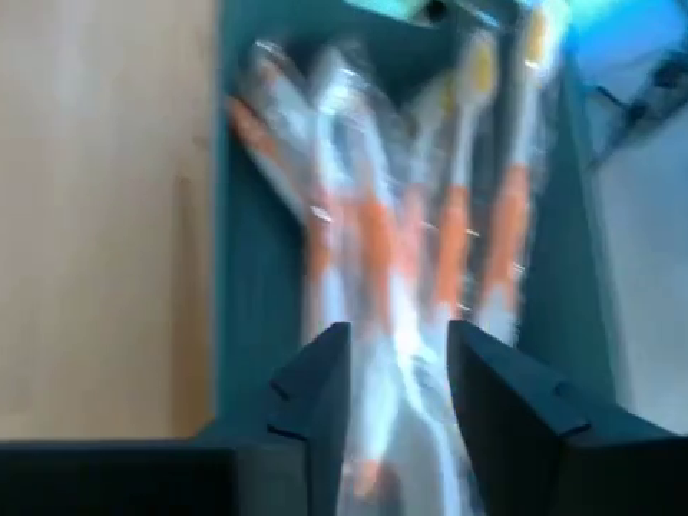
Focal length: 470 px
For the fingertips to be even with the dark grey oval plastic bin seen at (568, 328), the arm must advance 6.8 cm.
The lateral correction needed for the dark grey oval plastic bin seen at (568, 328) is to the right.
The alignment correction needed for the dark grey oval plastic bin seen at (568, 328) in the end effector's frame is 7.3 cm to the right and 3.5 cm down.
